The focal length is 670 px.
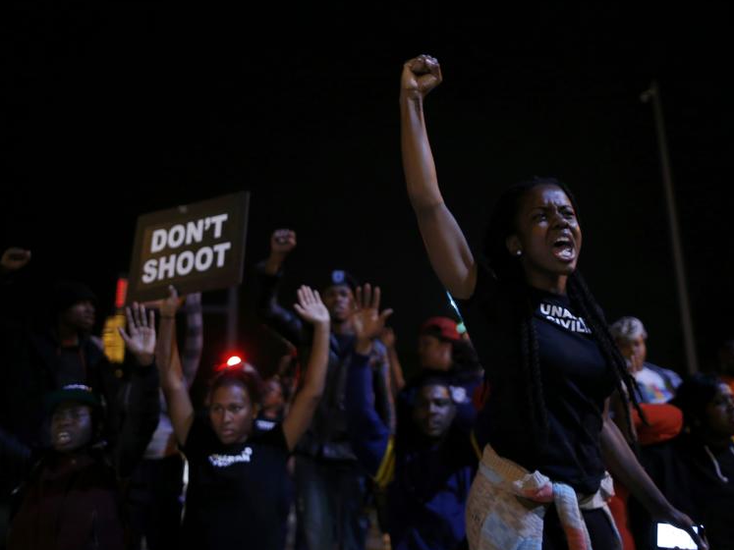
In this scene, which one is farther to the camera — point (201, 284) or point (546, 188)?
point (201, 284)

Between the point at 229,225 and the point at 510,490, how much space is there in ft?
12.1

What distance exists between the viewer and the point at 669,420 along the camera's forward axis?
12.1 feet

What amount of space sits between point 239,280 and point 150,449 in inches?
68.7

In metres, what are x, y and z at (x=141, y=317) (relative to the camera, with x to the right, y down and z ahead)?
(-1.45, 0.28, 4.43)

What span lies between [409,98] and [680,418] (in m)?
2.72

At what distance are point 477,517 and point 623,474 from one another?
2.34 ft

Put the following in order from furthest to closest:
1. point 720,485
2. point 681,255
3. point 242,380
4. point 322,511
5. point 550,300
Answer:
point 681,255 > point 322,511 > point 242,380 > point 720,485 > point 550,300

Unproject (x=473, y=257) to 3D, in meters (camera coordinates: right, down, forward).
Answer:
(0.32, -0.05, 2.02)

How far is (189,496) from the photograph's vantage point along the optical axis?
379 cm

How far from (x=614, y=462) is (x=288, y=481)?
2.16 metres

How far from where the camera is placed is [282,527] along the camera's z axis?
12.4 ft

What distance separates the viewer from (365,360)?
4.05 metres

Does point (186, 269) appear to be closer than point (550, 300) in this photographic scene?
No

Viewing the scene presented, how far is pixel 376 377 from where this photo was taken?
198 inches

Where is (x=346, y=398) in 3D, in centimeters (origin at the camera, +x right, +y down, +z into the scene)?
(-12, 76, 414)

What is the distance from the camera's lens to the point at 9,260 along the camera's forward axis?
5.13 metres

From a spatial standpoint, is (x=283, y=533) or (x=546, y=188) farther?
(x=283, y=533)

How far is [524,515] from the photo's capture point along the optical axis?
1777mm

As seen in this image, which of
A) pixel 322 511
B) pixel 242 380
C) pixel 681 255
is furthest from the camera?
pixel 681 255

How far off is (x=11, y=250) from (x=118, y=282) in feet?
72.1

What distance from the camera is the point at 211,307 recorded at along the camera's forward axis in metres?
18.8

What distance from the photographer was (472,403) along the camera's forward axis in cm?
439
